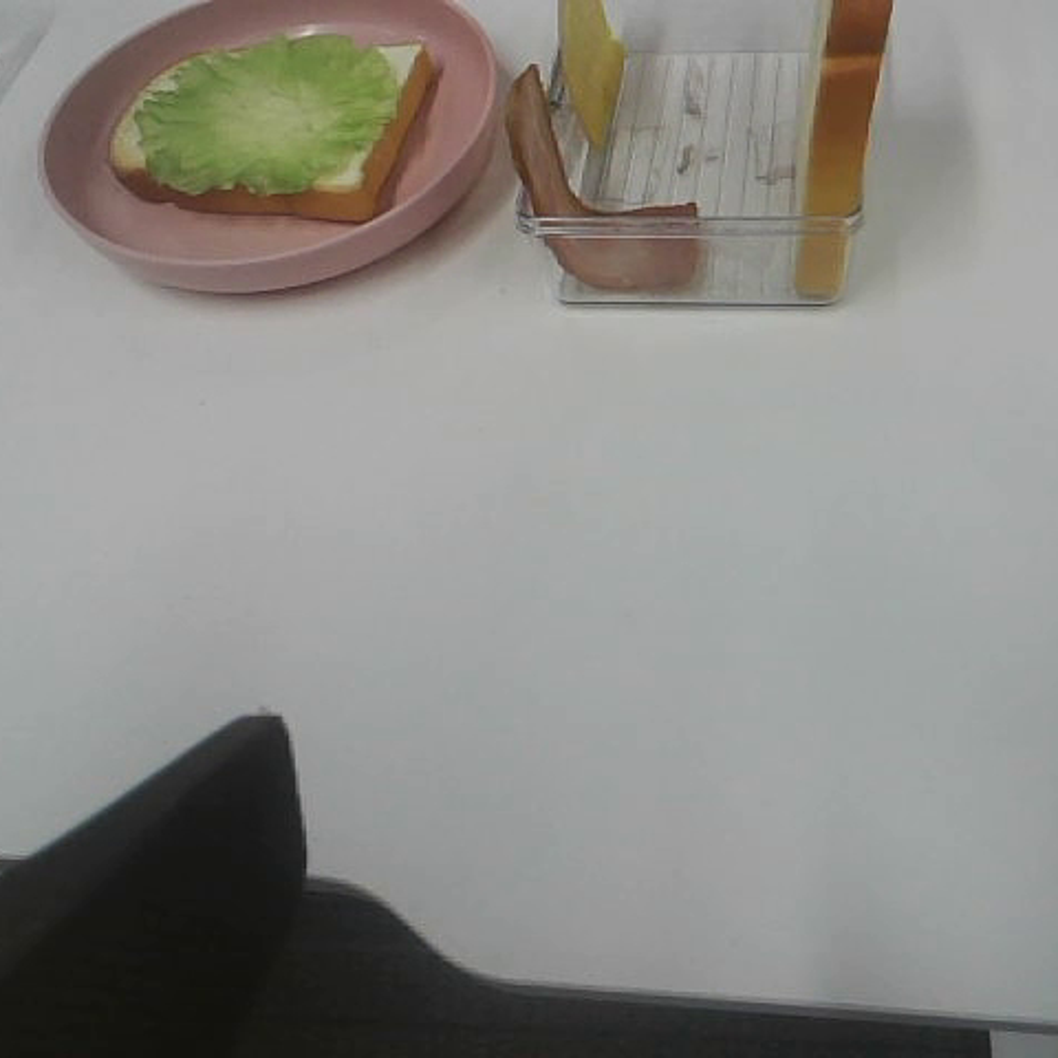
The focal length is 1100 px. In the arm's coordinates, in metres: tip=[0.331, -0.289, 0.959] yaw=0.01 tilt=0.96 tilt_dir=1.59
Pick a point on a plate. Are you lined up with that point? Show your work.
Plate: pixel (168, 243)
Spot straight below the gripper: (685, 1056)
Offset right in the image ~ -0.219 m
Offset up in the image ~ 0.317 m
Image right, in the arm's axes = (cos(yaw), sin(yaw)) = (cos(0.01), sin(0.01)) = (1.000, 0.010)
Image up, in the arm's axes = (-sin(yaw), cos(yaw)) = (-0.010, 1.000)
Move = offset right * image right + offset up * image up = -0.219 * (1.000, 0.010) + 0.317 * (-0.010, 1.000) = (-0.222, 0.315) m
Target = tip + move = (0.331, -0.289) + (-0.222, 0.315) = (0.109, 0.026) m
Length of the move = sqrt((-0.222)**2 + 0.315**2) = 0.385 m
Lined up (within 0.02 m)? 0.385 >= 0.02, so no
